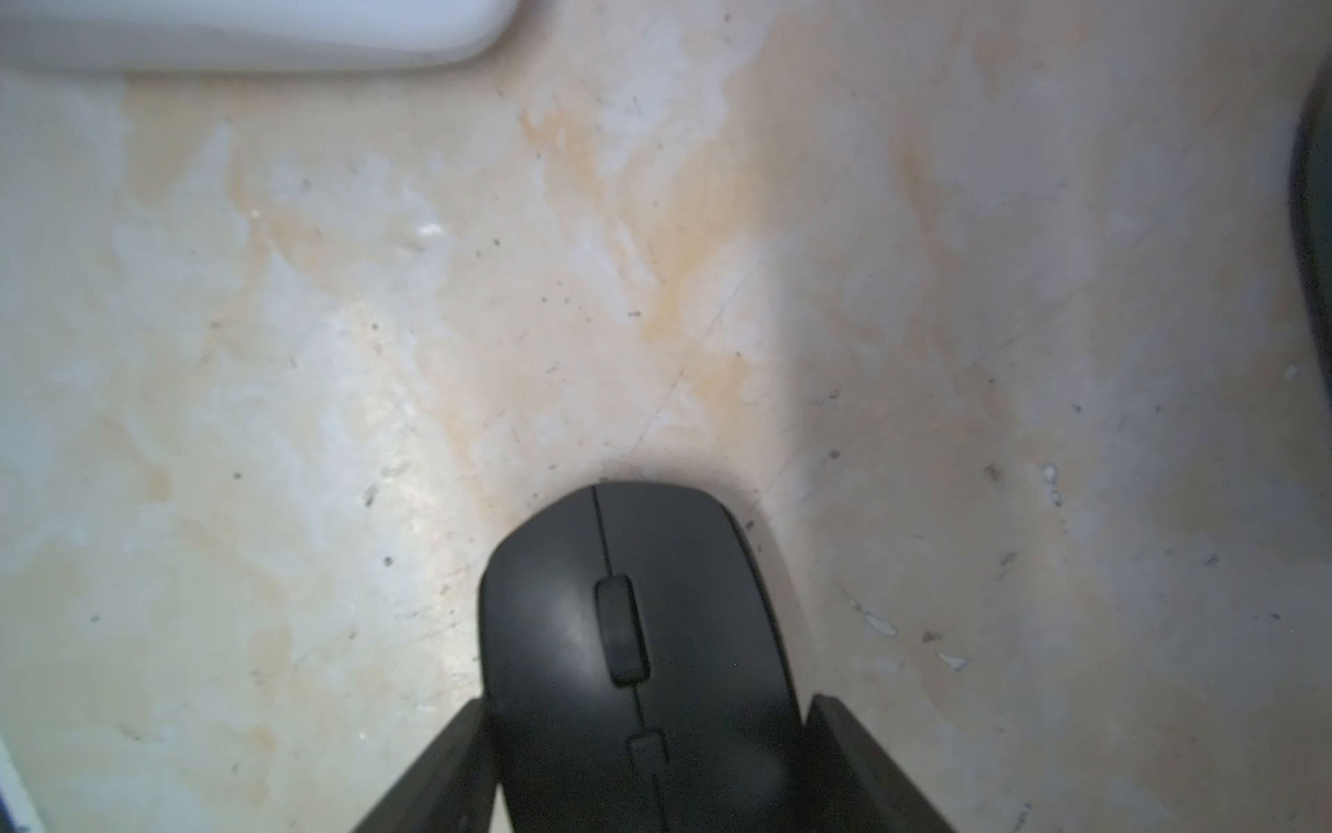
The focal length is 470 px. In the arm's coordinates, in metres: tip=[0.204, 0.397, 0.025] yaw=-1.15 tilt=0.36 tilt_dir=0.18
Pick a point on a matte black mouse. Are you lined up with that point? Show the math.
Matte black mouse: at (635, 675)
Spot straight below the gripper: (659, 701)
Offset right in the picture ≈ -0.006 m
Offset up in the picture ≈ 0.015 m
Picture right, in the arm's axes = (cos(yaw), sin(yaw)) = (cos(-1.15), sin(-1.15)) = (0.408, -0.913)
Picture up, in the arm's axes = (-sin(yaw), cos(yaw)) = (0.913, 0.408)
Move = offset right × picture right + offset up × picture up = -0.006 × (0.408, -0.913) + 0.015 × (0.913, 0.408) = (0.011, 0.012) m
New position = tip + move = (0.204, 0.397) + (0.011, 0.012) = (0.215, 0.409) m
Distance to move = √(0.011² + 0.012²) = 0.016 m
Lined up (within 0.02 m)? 0.016 < 0.02, so yes
